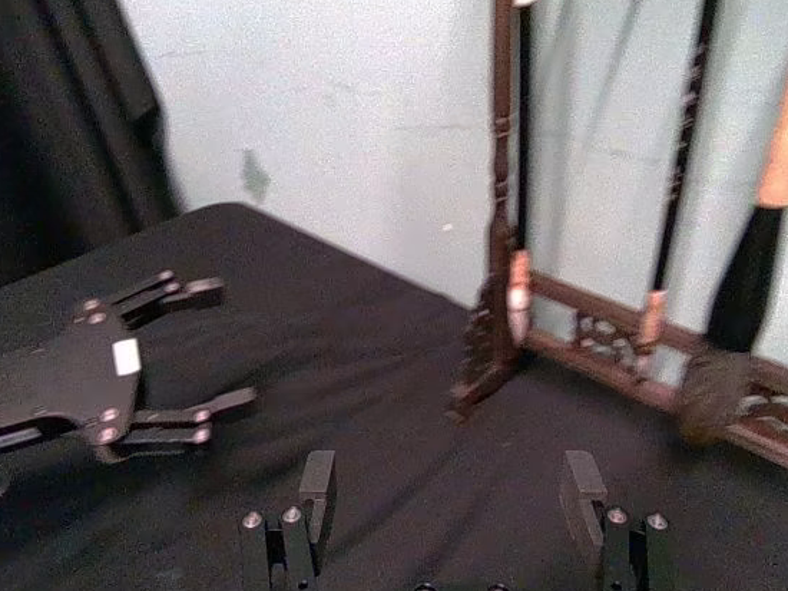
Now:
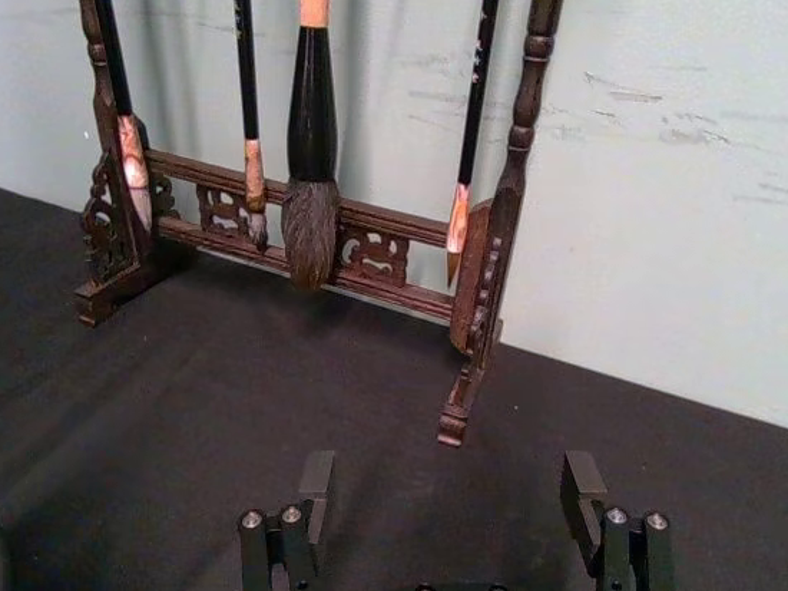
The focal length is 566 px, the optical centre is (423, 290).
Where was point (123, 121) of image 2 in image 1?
[519, 254]
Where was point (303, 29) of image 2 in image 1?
[759, 208]
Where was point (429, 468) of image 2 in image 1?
out of view
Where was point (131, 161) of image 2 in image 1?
[519, 288]
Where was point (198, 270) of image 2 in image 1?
[546, 370]
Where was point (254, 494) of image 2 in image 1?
out of view
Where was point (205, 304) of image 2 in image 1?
[558, 411]
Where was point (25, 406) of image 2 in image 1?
[416, 505]
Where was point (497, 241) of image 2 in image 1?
out of view
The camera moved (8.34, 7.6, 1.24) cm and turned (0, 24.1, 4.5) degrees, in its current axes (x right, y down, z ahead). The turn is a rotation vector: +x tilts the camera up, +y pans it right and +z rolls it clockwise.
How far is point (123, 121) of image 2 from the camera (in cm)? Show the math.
Match in image 1: (519, 254)
Lens distortion: small
Without the rotation = (519, 254) rotated by (0, -24.1, -4.5) degrees = (274, 255)
Disparity in x = 274 − 123 = 151 px
Pixels from centre = 274 − 423 = -149 px
Depth = (focal length × move right − pixels from centre × move ahead) / disparity = (566 × 8.34 − (-149) × 1.24) / 151 = (4720.44 − (-184.76)) / 151 = 4905.2 / 151 = 32.5 cm
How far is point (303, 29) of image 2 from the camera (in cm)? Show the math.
Match in image 1: (759, 208)
Lens distortion: small
Without the rotation = (759, 208) rotated by (0, -24.1, -4.5) degrees = (483, 205)
Disparity in x = 483 − 303 = 180 px
Pixels from centre = 483 − 423 = 60 px
Depth = (focal length × move right − pixels from centre × move ahead) / disparity = (566 × 8.34 − 60 × 1.24) / 180 = (4720.44 − 74.4) / 180 = 4646.04 / 180 = 25.8 cm
